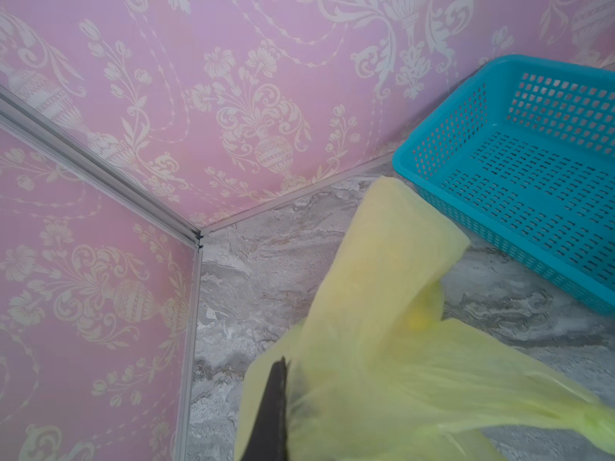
Q1. What is the direct line distance between the spot at pixel (563,206) and the spot at pixel (128,29)?
A) 0.67 meters
B) 2.66 meters
C) 1.33 meters
A1. A)

Q2. How far is the spot at pixel (78,127) from where the picture was taken?
A) 0.43 meters
B) 0.87 meters
A2. A)

Q3. From the camera's point of view, how much farther is the spot at pixel (237,142) than the spot at pixel (200,35)?
A) 0.02 meters
B) 0.15 meters
C) 0.04 meters
D) 0.08 meters
A3. B)

Q4. Measure how far the spot at pixel (237,142) and the spot at pixel (147,322) are from each other.
A) 0.40 meters
B) 0.71 meters
A4. A)

Q5. I'm trying to figure out if the spot at pixel (128,29) or the spot at pixel (147,322) is closer to the camera. Which?
A) the spot at pixel (147,322)
B) the spot at pixel (128,29)
A5. B)

Q6. Checking: how far is the spot at pixel (231,99) from my camera right now?
A) 0.15 meters
B) 0.25 meters
C) 0.44 meters
A6. C)

Q7. How far off is the spot at pixel (563,206) from whoever took this picture?
A) 0.41 meters
B) 0.89 meters
C) 0.61 meters
D) 1.30 meters
A7. A)

